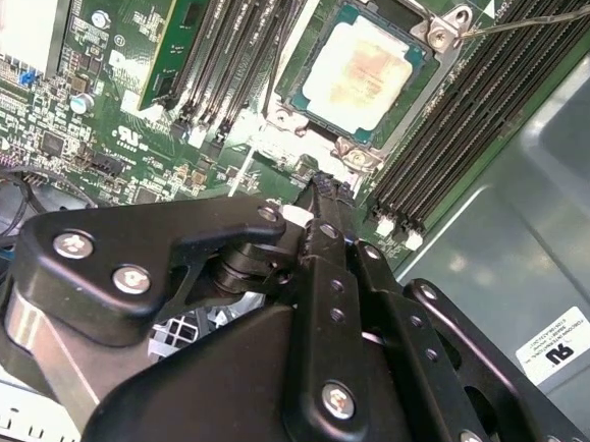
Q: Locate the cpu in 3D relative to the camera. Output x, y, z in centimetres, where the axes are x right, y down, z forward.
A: (3.3, -7.3, 19.4)
